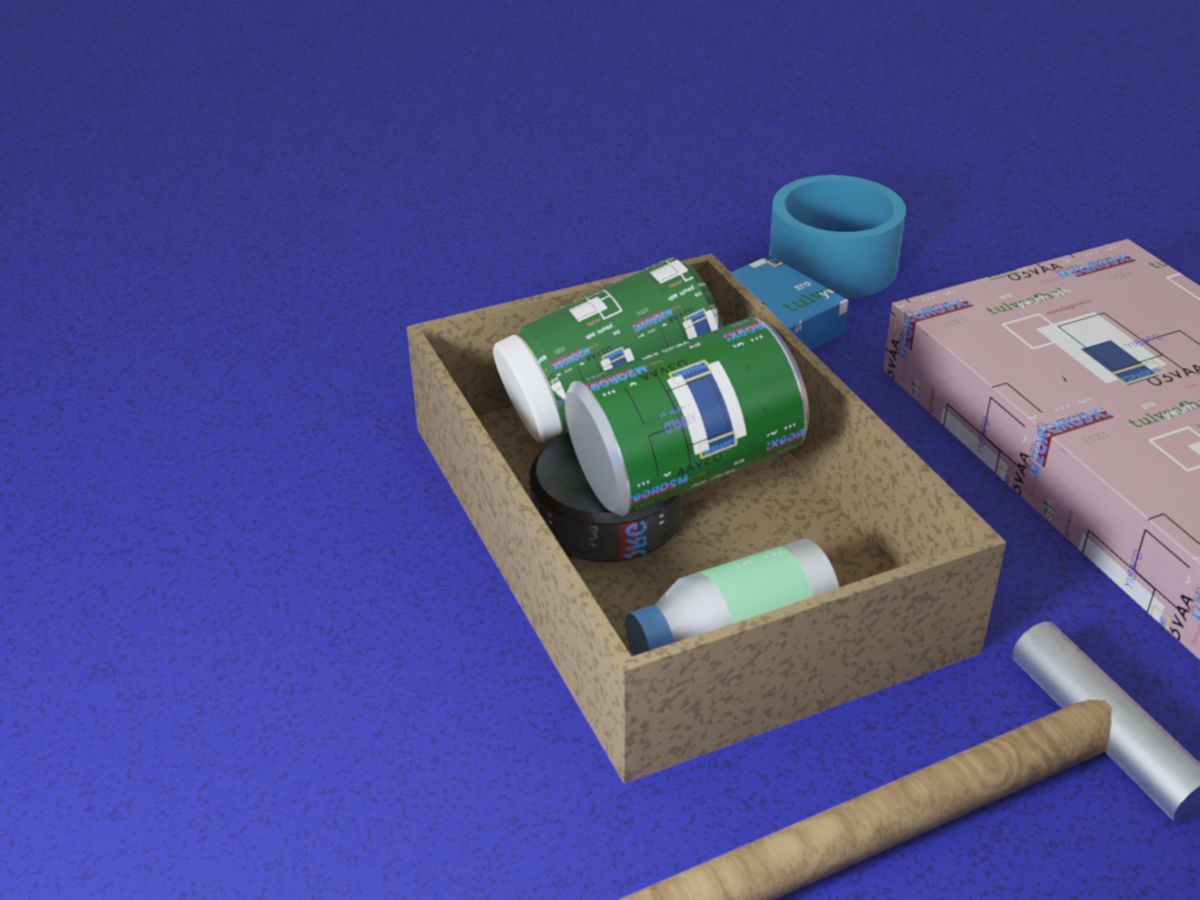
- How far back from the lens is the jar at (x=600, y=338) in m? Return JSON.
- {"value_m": 0.794}
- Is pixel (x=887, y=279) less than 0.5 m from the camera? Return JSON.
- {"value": false}
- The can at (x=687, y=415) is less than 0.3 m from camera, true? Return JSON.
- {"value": false}
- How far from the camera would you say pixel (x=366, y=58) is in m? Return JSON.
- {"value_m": 1.334}
